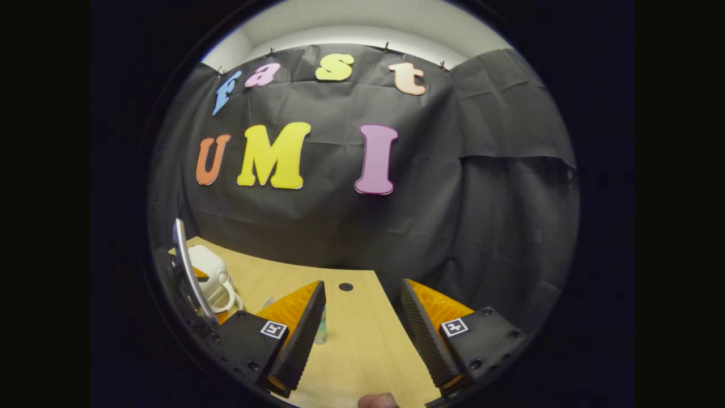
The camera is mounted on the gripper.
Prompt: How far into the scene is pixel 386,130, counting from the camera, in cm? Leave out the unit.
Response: 71

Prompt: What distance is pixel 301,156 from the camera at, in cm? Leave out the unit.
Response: 70

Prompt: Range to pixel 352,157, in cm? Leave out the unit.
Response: 70

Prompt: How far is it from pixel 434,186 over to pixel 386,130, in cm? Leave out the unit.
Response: 37

